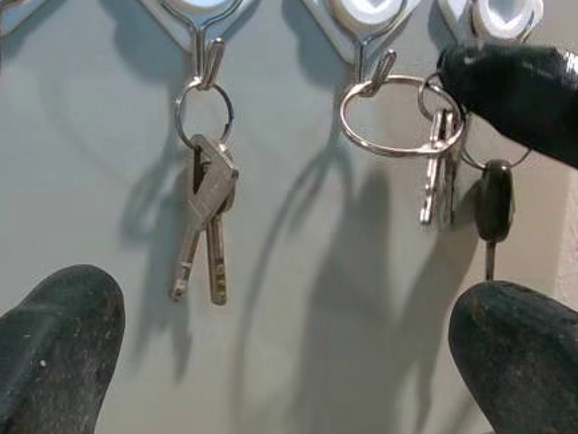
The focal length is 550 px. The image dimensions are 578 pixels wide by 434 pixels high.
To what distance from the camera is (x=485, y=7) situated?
0.21 m

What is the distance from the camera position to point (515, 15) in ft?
0.73

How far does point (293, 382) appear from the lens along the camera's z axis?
8.34 inches

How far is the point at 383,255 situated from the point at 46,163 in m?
0.13

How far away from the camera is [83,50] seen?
0.16 metres

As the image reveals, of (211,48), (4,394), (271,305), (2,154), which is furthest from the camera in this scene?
(271,305)

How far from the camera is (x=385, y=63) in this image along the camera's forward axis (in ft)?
0.68

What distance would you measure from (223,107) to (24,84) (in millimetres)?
61

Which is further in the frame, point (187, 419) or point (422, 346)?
point (422, 346)

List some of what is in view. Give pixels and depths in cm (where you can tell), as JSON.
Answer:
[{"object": "key ring", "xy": [401, 118]}, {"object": "black key", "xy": [495, 206], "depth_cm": 21.6}]

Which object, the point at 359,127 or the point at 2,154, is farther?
the point at 359,127

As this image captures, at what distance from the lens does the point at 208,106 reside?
17.8 centimetres

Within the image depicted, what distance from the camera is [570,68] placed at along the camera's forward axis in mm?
172

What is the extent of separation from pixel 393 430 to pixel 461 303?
161 millimetres

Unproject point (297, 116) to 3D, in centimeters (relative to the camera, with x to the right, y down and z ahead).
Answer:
(0.2, -3.5, 19.4)

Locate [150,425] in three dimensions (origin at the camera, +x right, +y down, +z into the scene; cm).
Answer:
(-5.0, 7.4, 18.7)

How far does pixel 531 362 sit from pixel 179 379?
0.14 meters

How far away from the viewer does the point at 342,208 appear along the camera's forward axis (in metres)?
0.21
